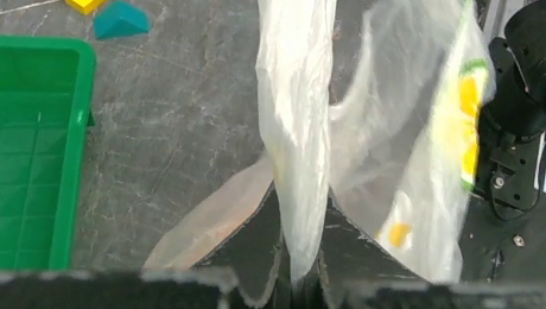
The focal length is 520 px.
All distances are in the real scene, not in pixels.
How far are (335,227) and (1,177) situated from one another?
0.379m

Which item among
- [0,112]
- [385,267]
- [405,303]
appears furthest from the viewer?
[0,112]

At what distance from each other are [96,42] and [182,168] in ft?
0.499

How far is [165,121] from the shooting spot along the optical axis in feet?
1.487

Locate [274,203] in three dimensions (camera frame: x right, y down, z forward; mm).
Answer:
(1, 11, 115)

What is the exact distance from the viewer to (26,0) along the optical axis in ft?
1.610

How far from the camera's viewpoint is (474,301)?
33 mm

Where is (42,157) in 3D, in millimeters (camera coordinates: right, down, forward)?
(-182, 2, 421)

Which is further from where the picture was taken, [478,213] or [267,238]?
[478,213]

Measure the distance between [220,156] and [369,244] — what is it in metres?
0.359

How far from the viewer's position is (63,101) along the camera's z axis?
444 mm

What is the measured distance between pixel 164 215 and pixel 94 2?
22.4cm

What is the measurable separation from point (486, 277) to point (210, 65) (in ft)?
1.007

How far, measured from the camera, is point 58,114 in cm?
44.0

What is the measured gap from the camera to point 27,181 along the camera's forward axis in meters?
0.411

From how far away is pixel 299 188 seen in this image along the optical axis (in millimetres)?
91

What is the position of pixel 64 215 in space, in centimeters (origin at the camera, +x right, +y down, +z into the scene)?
(-13.3, 3.9, 34.2)

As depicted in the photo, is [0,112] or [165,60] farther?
[165,60]

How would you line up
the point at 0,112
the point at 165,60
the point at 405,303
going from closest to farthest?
1. the point at 405,303
2. the point at 0,112
3. the point at 165,60

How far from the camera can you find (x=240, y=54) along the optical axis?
1.633 ft

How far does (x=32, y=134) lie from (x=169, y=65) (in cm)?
12.9

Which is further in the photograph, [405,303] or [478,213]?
[478,213]

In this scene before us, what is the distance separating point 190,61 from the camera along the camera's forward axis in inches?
19.12
